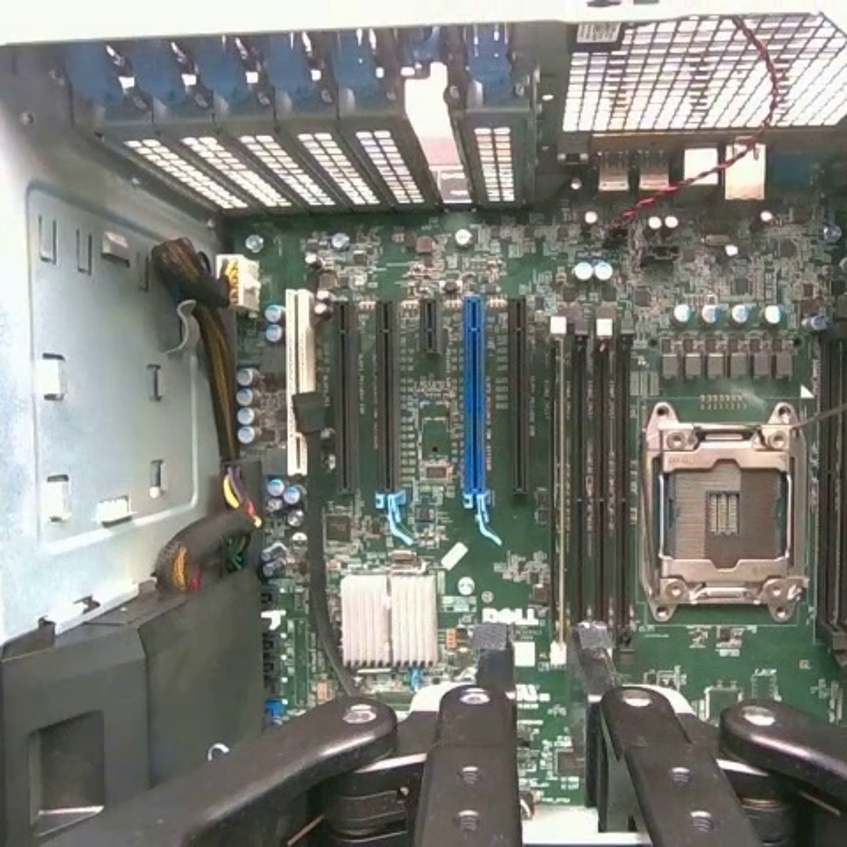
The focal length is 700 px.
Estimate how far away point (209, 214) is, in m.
0.322
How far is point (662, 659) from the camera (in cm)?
33.4
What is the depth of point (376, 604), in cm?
33.0
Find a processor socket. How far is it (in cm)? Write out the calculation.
Position in the image: (724, 510)
Endpoints: (723, 424), (723, 604)
Size in pixels = 604 − 424 = 180 px
Real size ≈ 8.5 cm
Depth = focal length × real size / size in pixels = 700 × 8.5 / 180 = 33.1 cm
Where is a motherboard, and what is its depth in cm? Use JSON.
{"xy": [572, 387], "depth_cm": 33.0}
